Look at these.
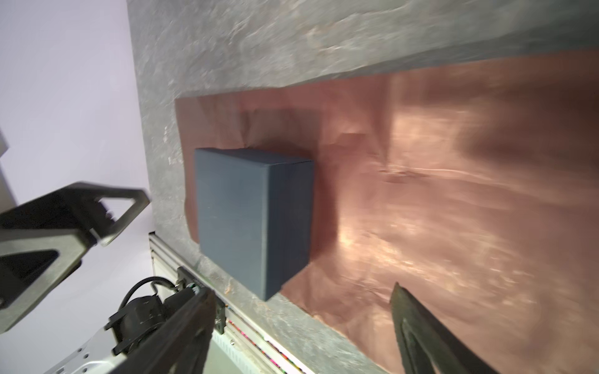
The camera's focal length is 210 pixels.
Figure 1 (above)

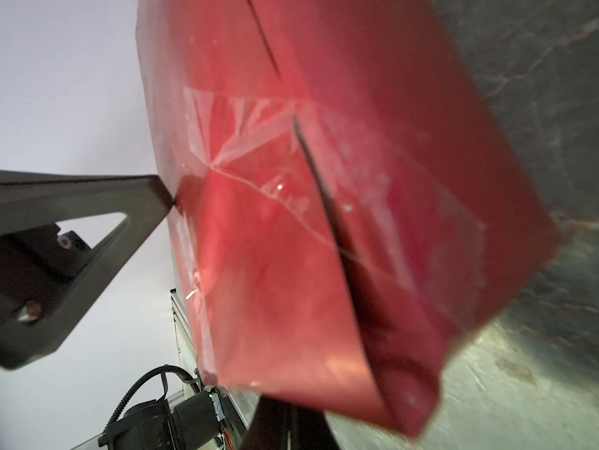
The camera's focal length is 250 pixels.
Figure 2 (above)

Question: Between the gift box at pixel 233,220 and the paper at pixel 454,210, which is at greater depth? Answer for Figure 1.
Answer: The gift box

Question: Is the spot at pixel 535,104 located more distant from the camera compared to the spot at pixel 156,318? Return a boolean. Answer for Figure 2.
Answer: False

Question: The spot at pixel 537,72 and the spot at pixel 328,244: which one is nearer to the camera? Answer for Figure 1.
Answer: The spot at pixel 537,72

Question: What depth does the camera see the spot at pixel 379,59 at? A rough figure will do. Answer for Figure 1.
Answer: 183 millimeters

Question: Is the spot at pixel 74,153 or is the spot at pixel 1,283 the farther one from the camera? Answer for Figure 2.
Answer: The spot at pixel 74,153

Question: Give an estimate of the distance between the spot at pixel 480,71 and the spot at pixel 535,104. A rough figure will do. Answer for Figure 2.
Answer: 19 millimeters

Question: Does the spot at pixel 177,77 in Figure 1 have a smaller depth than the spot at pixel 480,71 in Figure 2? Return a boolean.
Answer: False

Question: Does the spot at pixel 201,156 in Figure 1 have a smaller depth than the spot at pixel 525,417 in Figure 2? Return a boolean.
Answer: False

